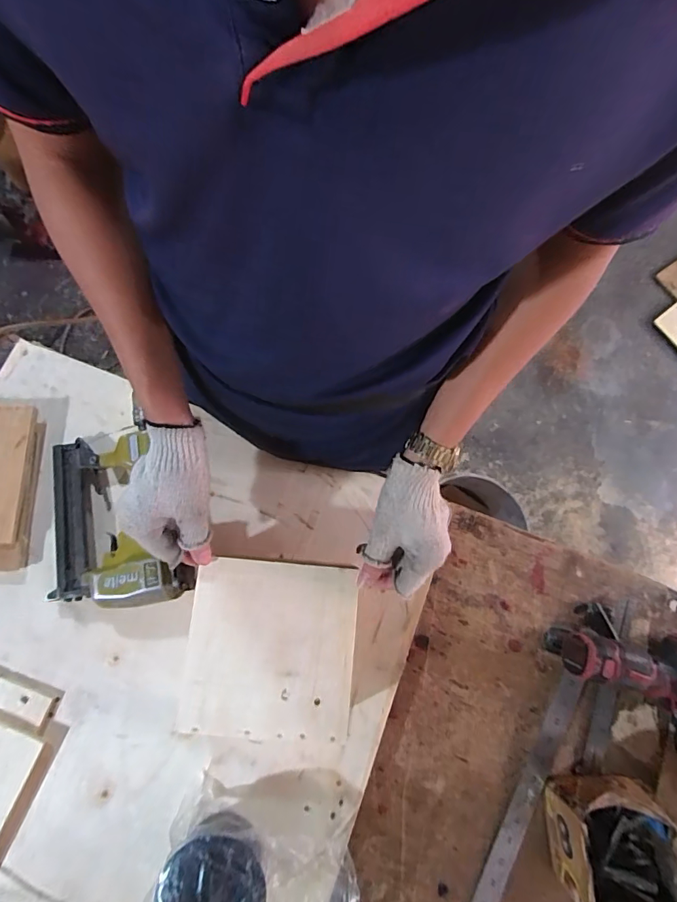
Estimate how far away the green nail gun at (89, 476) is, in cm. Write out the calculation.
Opposite edges: (137, 423), (136, 606)
Physical size: about 22.8 cm
Size in the image = sqrt((137 - 136)^2 + (606 - 423)^2) = 183 px
Focal length: about 440 px
Depth = focal length * physical size / size in the image = 440 * 22.8 / 183 = 54.8 cm
